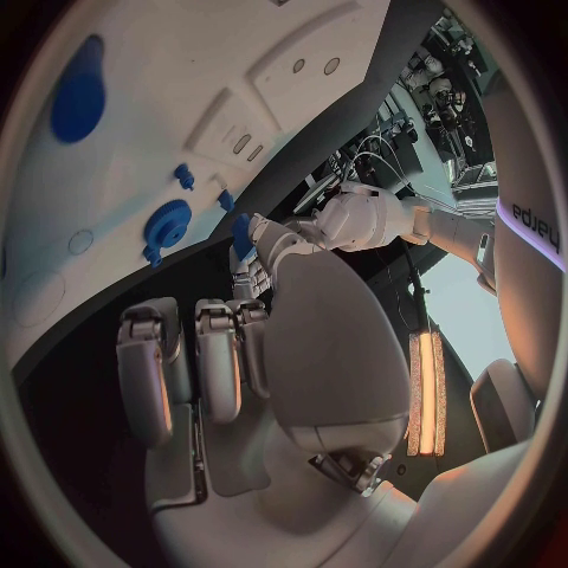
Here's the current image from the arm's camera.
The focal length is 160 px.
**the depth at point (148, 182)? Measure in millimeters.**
around 95 millimeters

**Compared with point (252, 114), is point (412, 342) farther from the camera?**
yep

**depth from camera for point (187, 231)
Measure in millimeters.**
around 227 millimeters

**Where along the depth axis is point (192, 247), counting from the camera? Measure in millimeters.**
around 322 millimeters

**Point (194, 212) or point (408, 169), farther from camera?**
point (408, 169)

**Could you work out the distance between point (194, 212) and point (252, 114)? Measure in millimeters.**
around 136 millimeters

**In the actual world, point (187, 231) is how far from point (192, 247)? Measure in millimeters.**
around 106 millimeters

